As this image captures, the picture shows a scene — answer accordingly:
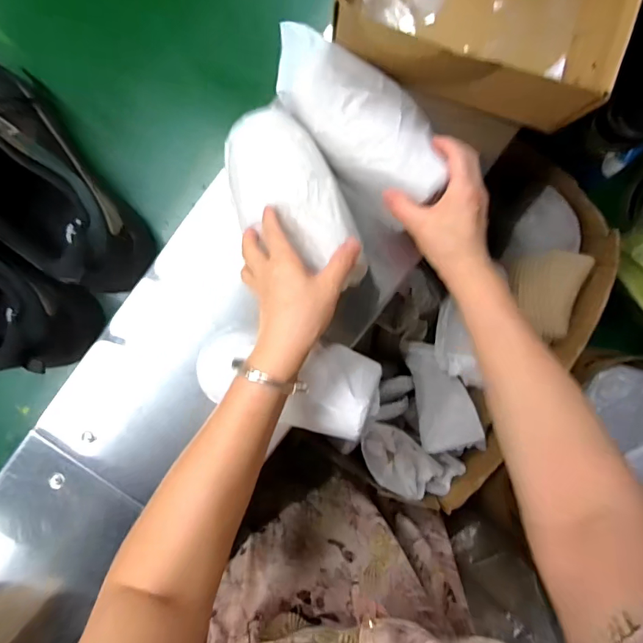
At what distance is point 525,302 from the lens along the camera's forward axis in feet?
2.45

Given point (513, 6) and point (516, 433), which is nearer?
point (516, 433)

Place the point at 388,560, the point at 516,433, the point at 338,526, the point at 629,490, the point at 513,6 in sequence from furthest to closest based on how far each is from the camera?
1. the point at 338,526
2. the point at 388,560
3. the point at 513,6
4. the point at 516,433
5. the point at 629,490

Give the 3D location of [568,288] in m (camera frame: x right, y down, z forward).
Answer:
(0.400, -0.053, 0.708)

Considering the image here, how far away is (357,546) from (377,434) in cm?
18.4

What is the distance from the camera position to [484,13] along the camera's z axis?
47.9cm

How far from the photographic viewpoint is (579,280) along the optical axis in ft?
2.31

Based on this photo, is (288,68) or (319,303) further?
(288,68)

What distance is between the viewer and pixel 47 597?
0.56 metres

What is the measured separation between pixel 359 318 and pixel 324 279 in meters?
0.16

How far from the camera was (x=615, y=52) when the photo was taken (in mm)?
397

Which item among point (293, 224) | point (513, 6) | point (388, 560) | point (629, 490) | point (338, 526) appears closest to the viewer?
point (629, 490)

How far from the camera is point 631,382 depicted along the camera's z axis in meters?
0.79

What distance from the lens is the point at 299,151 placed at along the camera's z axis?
0.43m

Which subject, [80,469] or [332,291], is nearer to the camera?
[332,291]

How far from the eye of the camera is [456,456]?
814 millimetres

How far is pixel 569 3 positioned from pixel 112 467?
73.3cm

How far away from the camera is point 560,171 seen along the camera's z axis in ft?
2.42

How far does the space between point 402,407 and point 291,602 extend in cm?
33.9

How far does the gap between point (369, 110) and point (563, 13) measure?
26.2cm

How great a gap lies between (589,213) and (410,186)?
503 millimetres

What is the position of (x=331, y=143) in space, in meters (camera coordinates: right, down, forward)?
(0.010, -0.181, 0.443)

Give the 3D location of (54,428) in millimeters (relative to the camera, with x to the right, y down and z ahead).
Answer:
(-306, 123, 501)
